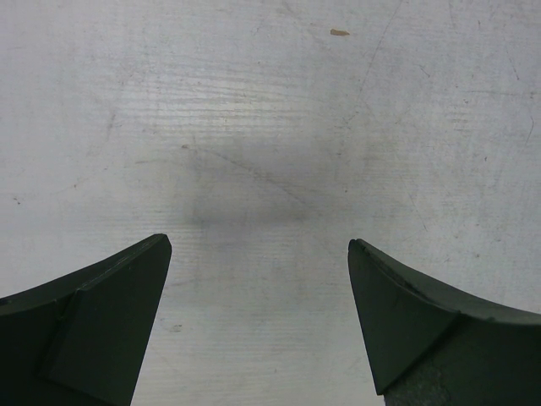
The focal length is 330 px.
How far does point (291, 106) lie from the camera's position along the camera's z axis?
0.718 ft

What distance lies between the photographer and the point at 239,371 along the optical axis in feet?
0.838

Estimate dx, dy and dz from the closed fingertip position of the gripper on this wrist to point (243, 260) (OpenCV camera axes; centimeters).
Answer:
(-1.3, 2.1, 8.8)

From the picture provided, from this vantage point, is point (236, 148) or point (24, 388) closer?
point (24, 388)

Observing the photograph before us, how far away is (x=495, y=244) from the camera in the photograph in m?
0.255

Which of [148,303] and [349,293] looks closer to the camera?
[148,303]

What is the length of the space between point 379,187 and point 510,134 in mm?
105

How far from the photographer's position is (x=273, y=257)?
23.9 cm

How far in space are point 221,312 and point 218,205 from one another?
0.080 m

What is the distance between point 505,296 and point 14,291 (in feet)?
1.207

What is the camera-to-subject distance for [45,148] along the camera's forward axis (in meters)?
0.209

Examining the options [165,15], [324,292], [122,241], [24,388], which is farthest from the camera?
[324,292]

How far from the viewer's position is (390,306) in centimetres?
9.8

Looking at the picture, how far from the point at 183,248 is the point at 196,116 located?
90mm

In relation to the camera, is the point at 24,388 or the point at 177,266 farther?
the point at 177,266

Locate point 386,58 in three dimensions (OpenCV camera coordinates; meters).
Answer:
(0.078, -0.098, 0.219)

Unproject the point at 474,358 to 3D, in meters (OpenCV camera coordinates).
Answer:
(0.036, 0.026, 0.057)

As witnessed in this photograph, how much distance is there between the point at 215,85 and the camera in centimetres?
21.1

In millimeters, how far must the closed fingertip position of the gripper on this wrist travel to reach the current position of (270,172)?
87

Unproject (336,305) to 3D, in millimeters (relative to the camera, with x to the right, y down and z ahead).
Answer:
(52, 75, 252)

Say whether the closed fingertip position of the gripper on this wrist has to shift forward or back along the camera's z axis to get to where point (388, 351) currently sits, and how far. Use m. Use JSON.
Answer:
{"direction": "back", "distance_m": 0.050}

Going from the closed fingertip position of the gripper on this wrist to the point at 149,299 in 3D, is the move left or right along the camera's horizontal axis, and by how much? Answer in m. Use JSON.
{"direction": "left", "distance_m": 0.041}

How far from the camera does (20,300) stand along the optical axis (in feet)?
0.252

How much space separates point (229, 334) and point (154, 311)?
128mm

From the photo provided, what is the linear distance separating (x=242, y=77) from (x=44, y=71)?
0.120 m

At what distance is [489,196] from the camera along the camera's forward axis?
0.246 metres

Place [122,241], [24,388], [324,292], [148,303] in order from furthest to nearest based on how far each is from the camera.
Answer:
[324,292], [122,241], [148,303], [24,388]
